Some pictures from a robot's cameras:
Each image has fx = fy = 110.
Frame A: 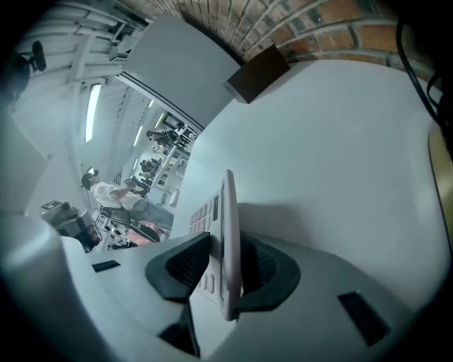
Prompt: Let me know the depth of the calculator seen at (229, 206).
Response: About 9.3 centimetres.

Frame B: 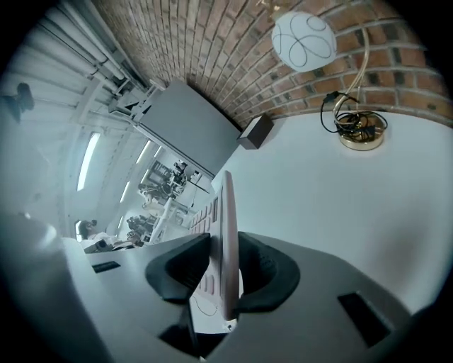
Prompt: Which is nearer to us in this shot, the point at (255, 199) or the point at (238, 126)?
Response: The point at (255, 199).

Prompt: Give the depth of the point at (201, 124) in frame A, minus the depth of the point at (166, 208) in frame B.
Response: -98.4 centimetres.

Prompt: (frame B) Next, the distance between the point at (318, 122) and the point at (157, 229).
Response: About 200.5 centimetres.

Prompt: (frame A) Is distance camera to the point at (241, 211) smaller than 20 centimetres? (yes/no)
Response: Yes.

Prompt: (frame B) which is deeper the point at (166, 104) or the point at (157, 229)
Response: The point at (157, 229).

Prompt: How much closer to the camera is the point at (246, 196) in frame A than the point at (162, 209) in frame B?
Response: 161.9 centimetres.

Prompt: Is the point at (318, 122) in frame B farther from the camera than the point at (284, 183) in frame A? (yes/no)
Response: Yes.

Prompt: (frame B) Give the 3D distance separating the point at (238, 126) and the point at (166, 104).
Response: About 68.9 centimetres.

